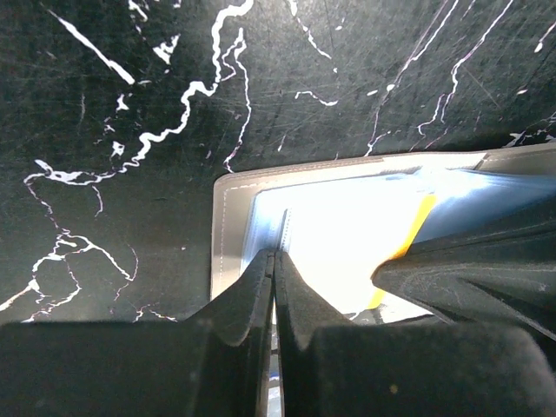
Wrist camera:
[INFO] point <446, 22> vs point <221, 195> nearer: point <446, 22>
[INFO] camera-to-point <438, 276> distance (centimeters): 16
[INFO] point <418, 378> depth estimate (centimeters): 3
[INFO] true distance point <418, 378> to point <438, 276> (centimeters): 14
[INFO] greater camera distance (point <85, 222>, point <31, 140>): point <85, 222>
